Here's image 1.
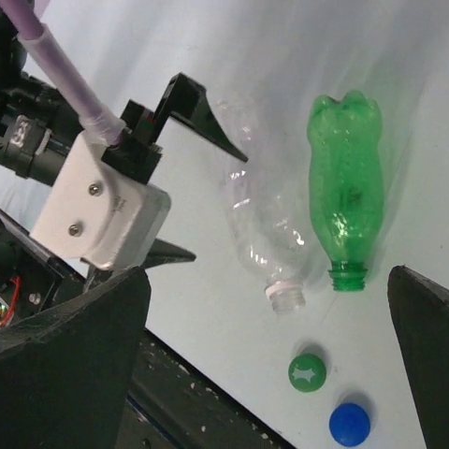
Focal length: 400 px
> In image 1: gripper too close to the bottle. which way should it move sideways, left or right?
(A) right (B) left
(B)
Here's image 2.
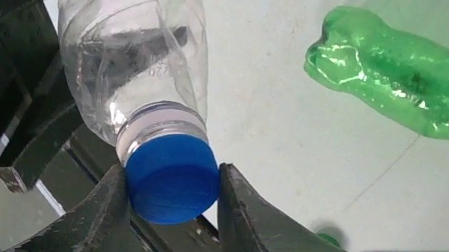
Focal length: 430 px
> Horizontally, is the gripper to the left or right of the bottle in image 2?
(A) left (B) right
(A)
